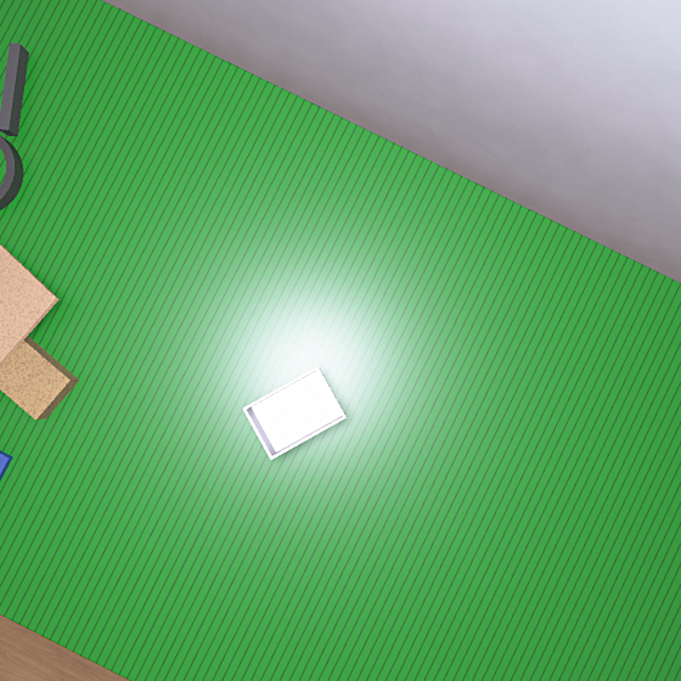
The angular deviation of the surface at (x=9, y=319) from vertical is 74 deg.
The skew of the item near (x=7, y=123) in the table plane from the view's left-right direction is 84 deg.
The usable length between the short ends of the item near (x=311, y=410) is 8 cm.
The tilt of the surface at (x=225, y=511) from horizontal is 0 deg.
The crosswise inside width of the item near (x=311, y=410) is 6 cm.
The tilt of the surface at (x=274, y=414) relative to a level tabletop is 0 deg.
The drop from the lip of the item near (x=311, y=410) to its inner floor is 6 cm.
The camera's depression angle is 87 deg.
